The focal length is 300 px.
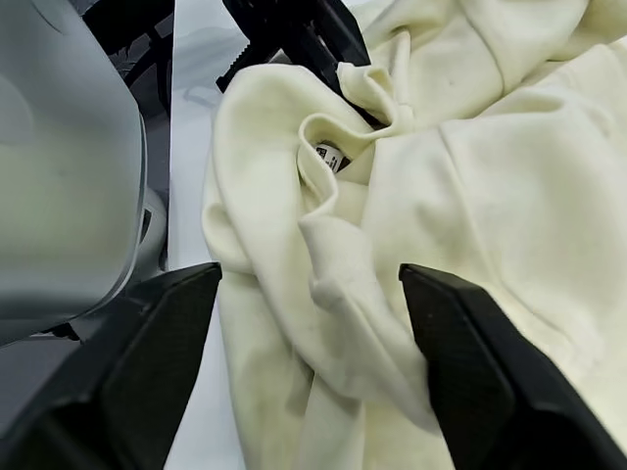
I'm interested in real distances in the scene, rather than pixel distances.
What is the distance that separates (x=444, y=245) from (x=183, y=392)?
9.4 centimetres

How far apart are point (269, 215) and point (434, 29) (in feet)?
0.450

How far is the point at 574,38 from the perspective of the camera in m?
0.150

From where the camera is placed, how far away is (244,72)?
4.89 inches

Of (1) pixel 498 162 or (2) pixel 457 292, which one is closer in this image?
(2) pixel 457 292

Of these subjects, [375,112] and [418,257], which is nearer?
[418,257]

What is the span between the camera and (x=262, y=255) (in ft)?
0.349

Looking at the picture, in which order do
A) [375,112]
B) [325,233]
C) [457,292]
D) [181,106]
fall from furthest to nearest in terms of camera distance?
[181,106], [375,112], [325,233], [457,292]

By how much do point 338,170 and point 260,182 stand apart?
0.131 ft

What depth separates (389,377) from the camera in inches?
2.97

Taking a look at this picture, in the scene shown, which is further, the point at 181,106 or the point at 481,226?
the point at 181,106

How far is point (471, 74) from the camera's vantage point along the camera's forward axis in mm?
141

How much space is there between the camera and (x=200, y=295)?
0.277 ft

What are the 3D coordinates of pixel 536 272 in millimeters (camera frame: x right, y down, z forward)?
(82, 8, 109)

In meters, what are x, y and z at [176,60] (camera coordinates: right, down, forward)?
(-0.125, -0.176, 0.274)

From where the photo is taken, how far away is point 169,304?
68mm

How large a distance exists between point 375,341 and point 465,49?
5.91 inches

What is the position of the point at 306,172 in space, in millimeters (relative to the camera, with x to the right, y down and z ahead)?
(-3, -33, 125)

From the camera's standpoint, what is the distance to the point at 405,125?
0.136 meters

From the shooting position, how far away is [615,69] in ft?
0.420

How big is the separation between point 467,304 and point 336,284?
0.032 m

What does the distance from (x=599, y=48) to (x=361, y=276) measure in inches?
6.36

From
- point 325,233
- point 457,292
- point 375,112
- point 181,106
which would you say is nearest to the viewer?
point 457,292
